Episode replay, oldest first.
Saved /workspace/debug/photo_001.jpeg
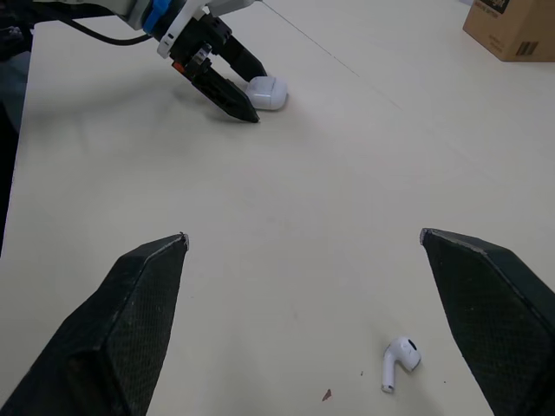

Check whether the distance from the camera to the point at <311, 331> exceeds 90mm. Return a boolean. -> True
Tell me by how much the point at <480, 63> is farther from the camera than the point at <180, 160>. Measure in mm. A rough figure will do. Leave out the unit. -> 177
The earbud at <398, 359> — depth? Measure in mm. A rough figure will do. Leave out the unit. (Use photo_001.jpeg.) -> 186
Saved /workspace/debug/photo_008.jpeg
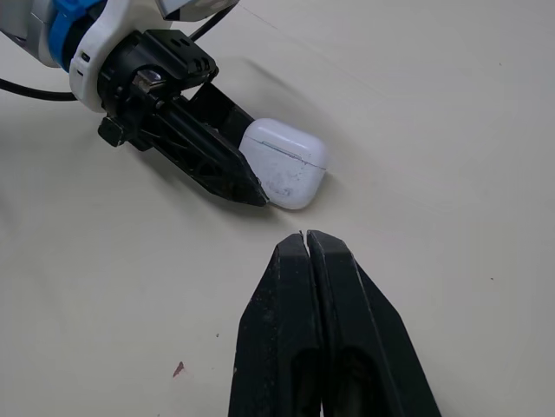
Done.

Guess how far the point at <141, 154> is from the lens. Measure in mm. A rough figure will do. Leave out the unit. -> 227
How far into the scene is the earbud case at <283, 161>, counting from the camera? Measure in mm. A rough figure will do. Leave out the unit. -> 191
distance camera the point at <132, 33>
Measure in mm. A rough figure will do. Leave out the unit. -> 171
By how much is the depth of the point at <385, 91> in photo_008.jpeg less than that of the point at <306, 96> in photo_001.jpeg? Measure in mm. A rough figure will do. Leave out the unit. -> 122
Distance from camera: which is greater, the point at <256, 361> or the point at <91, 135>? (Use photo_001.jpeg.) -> point at <91, 135>
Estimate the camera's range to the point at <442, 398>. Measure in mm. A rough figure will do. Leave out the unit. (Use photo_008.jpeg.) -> 144
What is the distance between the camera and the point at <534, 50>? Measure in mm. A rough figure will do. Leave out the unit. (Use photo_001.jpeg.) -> 480
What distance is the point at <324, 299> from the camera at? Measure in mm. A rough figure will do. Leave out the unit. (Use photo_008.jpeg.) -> 69
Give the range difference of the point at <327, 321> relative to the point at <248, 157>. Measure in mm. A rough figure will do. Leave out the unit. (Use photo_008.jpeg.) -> -129
